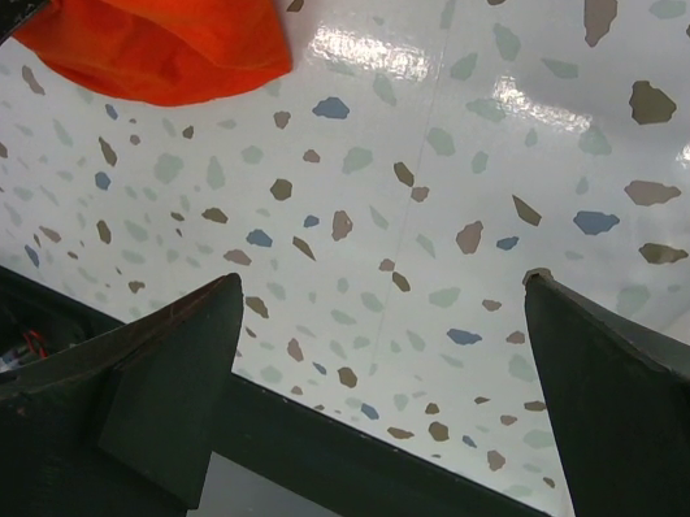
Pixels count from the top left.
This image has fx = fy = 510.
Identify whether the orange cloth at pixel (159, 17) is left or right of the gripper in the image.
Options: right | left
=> left
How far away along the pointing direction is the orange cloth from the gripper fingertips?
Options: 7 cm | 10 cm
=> 10 cm
